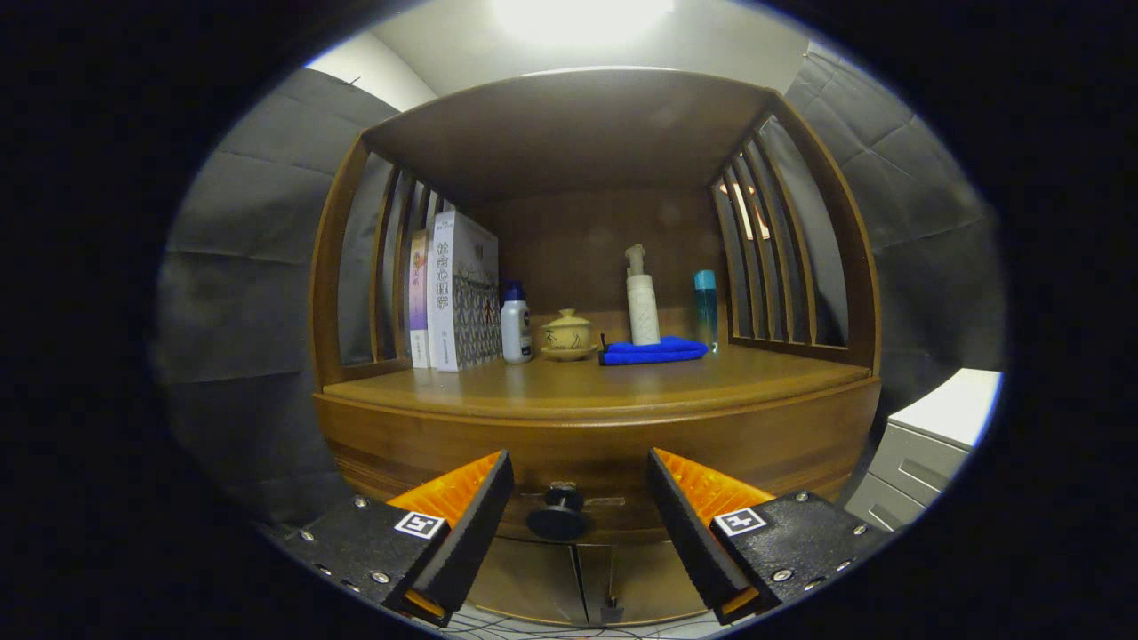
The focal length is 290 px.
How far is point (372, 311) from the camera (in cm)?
32.1
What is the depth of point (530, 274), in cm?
56.3
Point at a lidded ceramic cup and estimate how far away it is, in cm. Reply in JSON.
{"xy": [567, 332], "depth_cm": 42.8}
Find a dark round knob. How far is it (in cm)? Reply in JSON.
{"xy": [557, 512], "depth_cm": 14.8}
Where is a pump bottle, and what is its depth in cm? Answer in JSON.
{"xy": [643, 302], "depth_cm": 45.7}
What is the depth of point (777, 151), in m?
0.229
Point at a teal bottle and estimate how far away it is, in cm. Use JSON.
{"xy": [704, 307], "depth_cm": 43.9}
